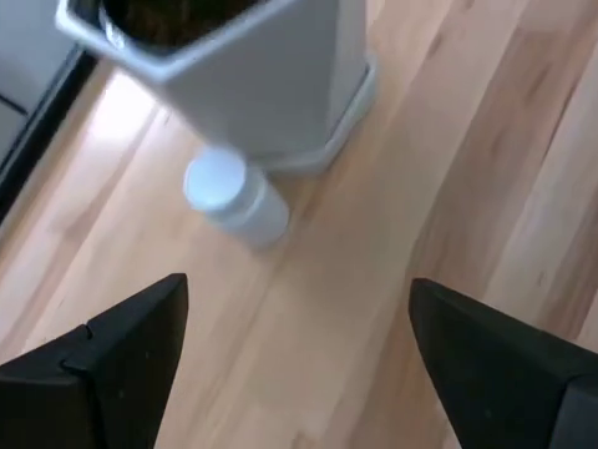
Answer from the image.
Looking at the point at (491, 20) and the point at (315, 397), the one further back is the point at (491, 20).
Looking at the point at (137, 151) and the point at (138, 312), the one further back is the point at (137, 151).
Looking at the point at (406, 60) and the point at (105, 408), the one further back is the point at (406, 60).
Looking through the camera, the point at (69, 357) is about 59 mm away.
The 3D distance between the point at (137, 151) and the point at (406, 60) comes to 211 mm.
